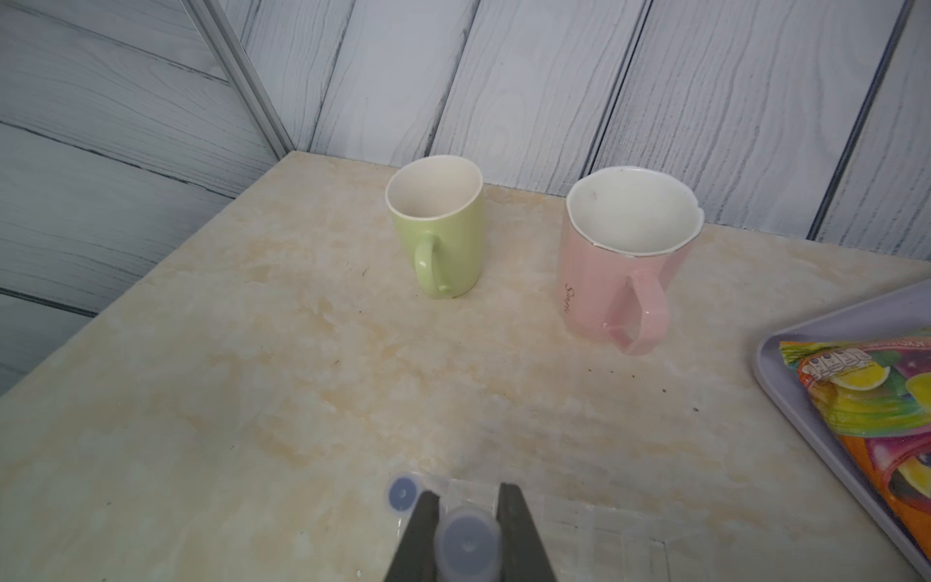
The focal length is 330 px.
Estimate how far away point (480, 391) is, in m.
0.269
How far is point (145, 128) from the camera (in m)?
0.410
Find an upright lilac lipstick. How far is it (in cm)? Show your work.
Pixel: (468, 546)
Edge pixels: (434, 542), (501, 542)
Size in pixels = 501 - 434 = 67 px
True size ≈ 1.5 cm
Depth = focal length × true size / size in pixels = 330 × 1.5 / 67 = 7.4 cm
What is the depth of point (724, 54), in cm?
27.2
